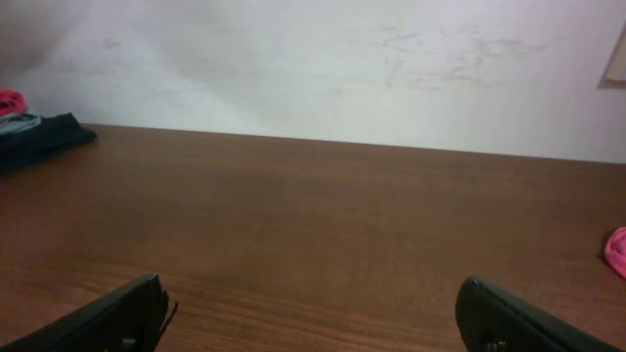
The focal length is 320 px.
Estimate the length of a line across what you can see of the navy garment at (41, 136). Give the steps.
Actual size ≈ 6.2 cm
Endpoints: (37, 125), (49, 156)
Size in the image = sqrt((49 - 37)^2 + (156 - 125)^2) = 33 px
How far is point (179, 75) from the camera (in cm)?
62.8
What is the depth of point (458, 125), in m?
0.570
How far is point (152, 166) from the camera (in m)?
0.540
